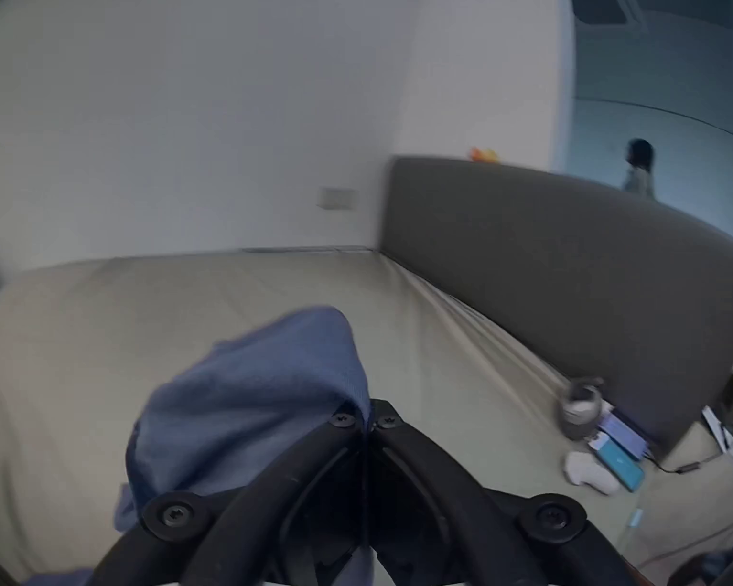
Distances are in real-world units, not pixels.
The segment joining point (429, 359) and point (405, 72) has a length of 130cm.
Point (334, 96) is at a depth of 100cm.
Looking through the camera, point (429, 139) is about 98cm away.
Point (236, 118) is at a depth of 87cm.
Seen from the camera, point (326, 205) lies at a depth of 123cm.
